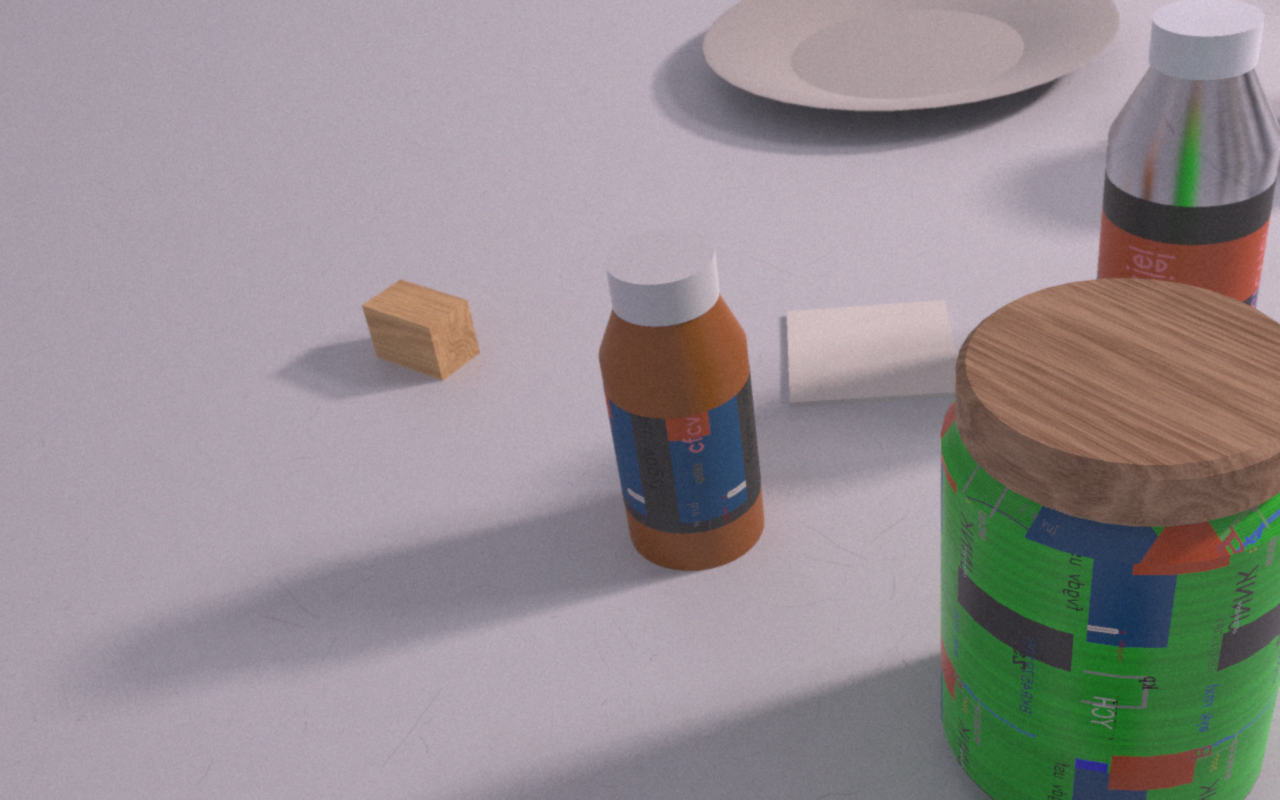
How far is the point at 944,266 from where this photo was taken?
20.61 inches

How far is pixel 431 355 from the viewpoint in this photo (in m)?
0.50

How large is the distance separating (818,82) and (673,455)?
1.160ft

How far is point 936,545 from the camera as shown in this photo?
0.40 meters

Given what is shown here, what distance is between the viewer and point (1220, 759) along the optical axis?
0.29 metres

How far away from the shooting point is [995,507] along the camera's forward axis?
26.9 centimetres

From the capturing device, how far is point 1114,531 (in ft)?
0.84

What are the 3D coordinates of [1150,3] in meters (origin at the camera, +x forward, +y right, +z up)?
(0.711, 0.270, 0.210)

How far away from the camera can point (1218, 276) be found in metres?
0.41

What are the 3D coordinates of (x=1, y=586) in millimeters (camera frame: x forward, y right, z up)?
(438, -209, -61)

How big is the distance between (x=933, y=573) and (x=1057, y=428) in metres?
0.14

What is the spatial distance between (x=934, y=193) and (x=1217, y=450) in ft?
1.12

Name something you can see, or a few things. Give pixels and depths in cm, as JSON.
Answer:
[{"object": "jar", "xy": [1112, 545], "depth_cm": 25.5}, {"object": "bottle", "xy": [680, 404], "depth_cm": 36.6}]

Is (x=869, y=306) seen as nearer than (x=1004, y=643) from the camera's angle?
No

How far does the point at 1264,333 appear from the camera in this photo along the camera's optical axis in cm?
27.4

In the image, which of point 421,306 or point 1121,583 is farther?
point 421,306

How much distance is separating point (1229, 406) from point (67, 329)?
1.572 ft

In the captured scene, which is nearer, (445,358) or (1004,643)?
(1004,643)
